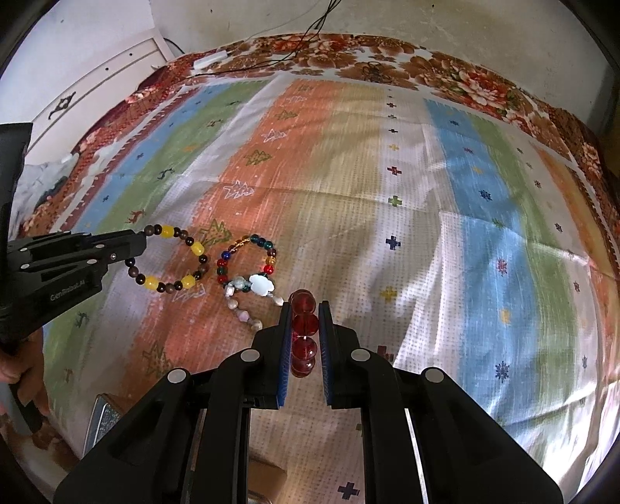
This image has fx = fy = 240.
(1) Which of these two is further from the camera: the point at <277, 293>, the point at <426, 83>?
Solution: point at <426, 83>
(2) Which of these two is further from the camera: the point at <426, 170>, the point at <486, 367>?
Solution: point at <426, 170>
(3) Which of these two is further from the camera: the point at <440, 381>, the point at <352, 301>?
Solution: point at <352, 301>
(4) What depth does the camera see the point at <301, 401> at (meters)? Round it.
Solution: 0.16
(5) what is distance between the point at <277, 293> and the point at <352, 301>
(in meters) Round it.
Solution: 0.07
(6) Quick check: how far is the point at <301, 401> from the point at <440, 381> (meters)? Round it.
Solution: 0.13
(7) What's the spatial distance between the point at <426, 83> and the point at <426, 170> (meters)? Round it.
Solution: 0.45
